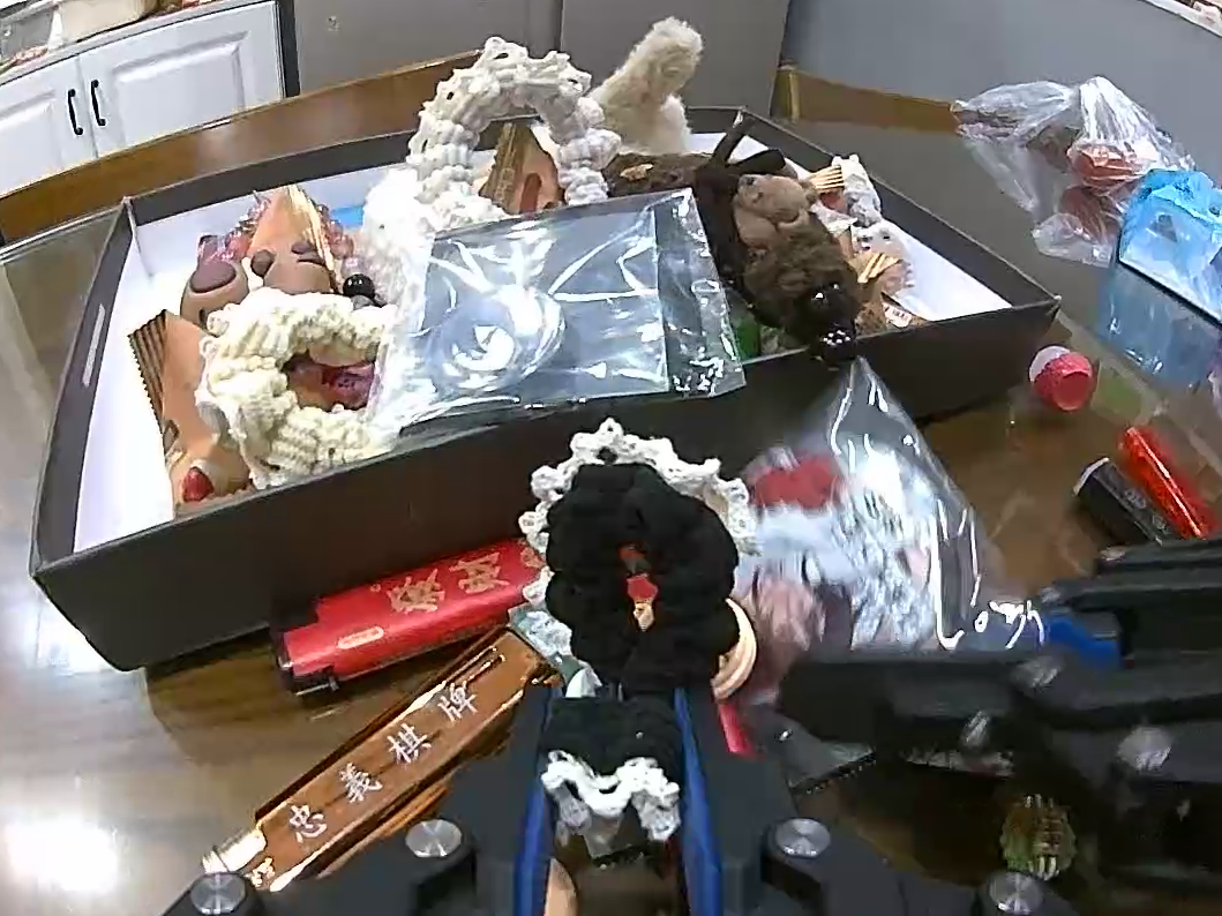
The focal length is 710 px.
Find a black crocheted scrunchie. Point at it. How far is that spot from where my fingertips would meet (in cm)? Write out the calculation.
Where the fingertips would meet: pixel (616, 703), depth ≈ 13.1 cm
Black crocheted scrunchie: pixel (613, 509), depth ≈ 11.6 cm
Ahead = object depth - fingertip depth = 11.6 - 13.1 = -1.5 cm
Right of the fingertips ≈ 0.0 cm
Down from the fingertips ≈ -3.6 cm
Total distance = √(ahead² + right² + down²) = √((-1.5)² + 0.0² + (-3.6)²) = 3.9 cm
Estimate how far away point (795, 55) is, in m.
1.193
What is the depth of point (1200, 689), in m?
0.065
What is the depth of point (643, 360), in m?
0.139
